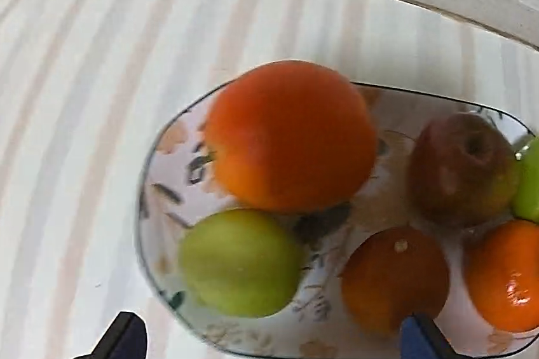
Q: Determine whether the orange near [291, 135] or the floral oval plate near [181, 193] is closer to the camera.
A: the orange
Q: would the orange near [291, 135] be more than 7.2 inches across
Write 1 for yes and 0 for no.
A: 0
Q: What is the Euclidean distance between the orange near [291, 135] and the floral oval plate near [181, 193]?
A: about 3.4 inches
